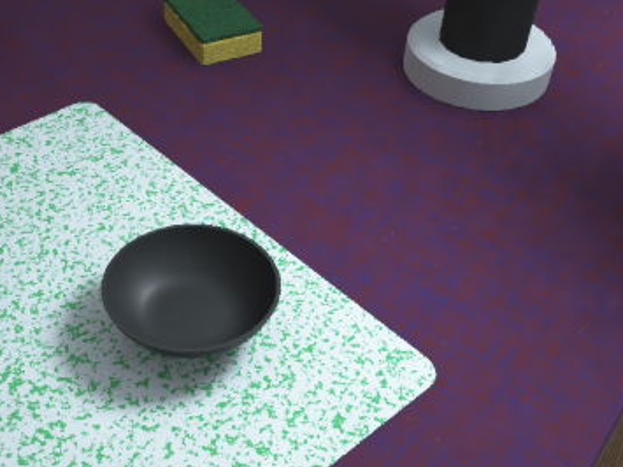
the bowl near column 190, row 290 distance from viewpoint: 58.8 centimetres
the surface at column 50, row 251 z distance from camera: 61.1 centimetres
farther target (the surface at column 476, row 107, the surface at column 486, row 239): the surface at column 476, row 107
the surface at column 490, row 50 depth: 77.4 centimetres
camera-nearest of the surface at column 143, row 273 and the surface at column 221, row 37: the surface at column 143, row 273
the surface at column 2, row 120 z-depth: 73.0 centimetres
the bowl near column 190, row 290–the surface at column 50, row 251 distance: 11.2 centimetres
